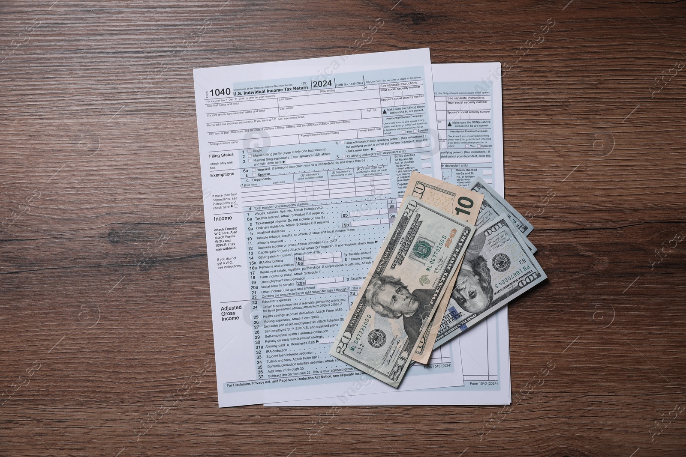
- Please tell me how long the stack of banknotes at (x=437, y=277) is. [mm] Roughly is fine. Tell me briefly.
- Approximately 194 mm.
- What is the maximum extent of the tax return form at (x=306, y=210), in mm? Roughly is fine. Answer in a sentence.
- I'd put the tax return form at (x=306, y=210) at 306 mm.
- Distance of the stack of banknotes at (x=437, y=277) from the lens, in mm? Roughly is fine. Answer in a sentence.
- It's about 406 mm away.
